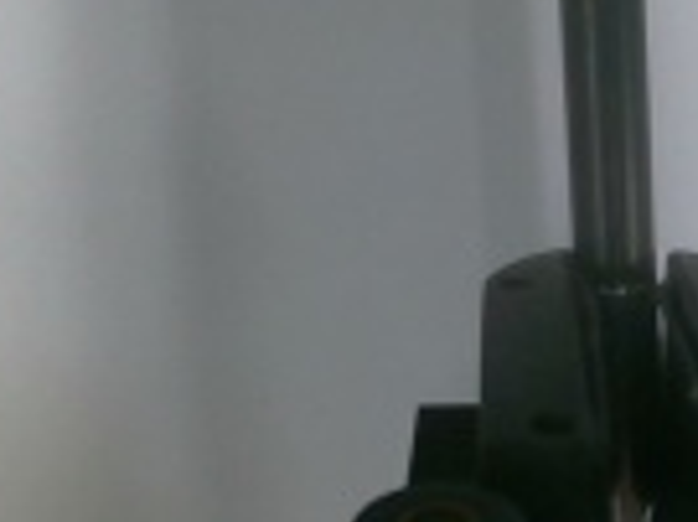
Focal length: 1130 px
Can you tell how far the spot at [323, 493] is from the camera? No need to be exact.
I'd estimate 16 centimeters.
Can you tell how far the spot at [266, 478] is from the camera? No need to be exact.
I'd estimate 16 centimeters.
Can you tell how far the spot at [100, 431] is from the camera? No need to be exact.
I'd estimate 16 centimeters.
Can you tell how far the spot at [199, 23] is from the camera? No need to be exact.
I'd estimate 16 centimeters.
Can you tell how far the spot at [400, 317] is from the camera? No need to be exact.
I'd estimate 15 centimeters.
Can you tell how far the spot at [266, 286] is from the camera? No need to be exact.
I'd estimate 16 centimeters.
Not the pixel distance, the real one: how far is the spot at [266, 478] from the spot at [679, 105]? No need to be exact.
That's roughly 8 centimeters.
